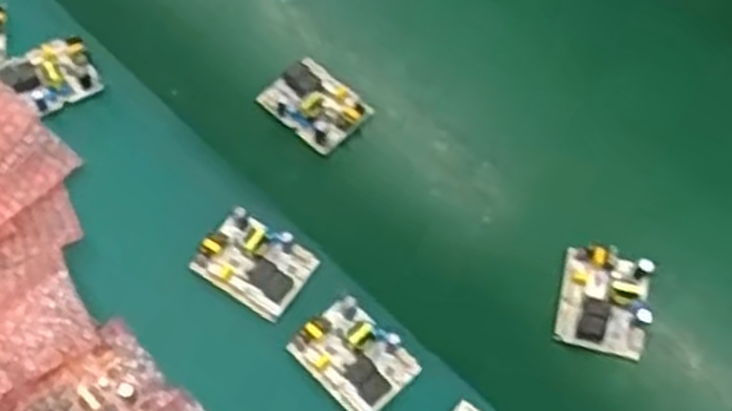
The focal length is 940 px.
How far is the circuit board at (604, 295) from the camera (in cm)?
73.5
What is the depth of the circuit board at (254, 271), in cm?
73.8
